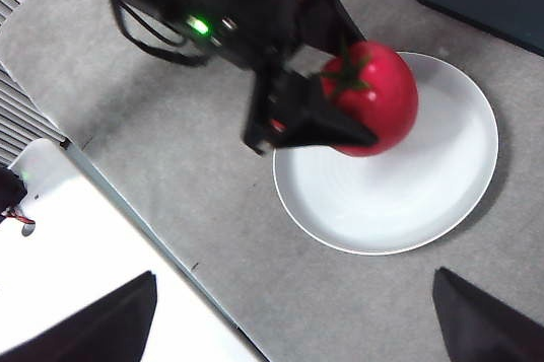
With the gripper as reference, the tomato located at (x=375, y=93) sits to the right.
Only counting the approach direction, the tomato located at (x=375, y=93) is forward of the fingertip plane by 20 cm.
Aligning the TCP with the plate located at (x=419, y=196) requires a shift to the right.
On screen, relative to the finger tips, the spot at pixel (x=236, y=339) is lower.
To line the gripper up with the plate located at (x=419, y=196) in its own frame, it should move 10 cm to the right and 8 cm down.
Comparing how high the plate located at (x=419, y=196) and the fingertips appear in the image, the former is higher.
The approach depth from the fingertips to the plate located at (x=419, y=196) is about 23 cm.
